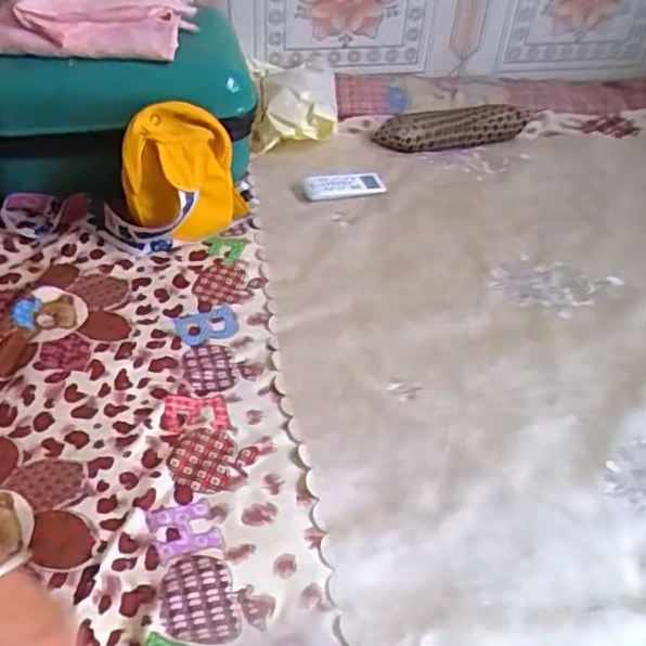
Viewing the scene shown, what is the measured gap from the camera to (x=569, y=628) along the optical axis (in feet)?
1.938

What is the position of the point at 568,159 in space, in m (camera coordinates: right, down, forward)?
(0.442, -0.294, 1.216)

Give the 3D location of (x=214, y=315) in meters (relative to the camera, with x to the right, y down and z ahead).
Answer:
(-0.139, -0.009, 0.859)

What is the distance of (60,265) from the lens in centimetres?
90.8

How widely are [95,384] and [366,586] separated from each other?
1.227 ft

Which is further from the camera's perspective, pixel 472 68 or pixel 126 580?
pixel 472 68

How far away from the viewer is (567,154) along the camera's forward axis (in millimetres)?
1237

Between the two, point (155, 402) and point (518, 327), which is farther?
point (518, 327)

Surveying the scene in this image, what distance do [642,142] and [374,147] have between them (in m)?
0.519

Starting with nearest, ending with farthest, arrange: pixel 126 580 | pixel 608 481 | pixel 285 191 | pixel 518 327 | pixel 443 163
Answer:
1. pixel 126 580
2. pixel 608 481
3. pixel 518 327
4. pixel 285 191
5. pixel 443 163

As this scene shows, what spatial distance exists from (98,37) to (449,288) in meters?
0.580

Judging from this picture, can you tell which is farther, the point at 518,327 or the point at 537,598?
the point at 518,327

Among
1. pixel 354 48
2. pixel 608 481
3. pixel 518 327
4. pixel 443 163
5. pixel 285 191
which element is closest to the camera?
pixel 608 481

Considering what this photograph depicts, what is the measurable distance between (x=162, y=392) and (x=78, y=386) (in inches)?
3.57

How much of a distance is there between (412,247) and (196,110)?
359 millimetres

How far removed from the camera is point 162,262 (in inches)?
36.21

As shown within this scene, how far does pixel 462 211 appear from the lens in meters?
1.059

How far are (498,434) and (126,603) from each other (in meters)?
0.413

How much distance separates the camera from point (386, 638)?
0.567 meters

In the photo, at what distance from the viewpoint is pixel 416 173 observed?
115.6 cm

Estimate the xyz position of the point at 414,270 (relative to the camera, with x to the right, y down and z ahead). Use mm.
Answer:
(131, -75, 963)

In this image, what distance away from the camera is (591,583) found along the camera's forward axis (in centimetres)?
62.3

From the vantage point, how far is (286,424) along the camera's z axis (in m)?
0.730
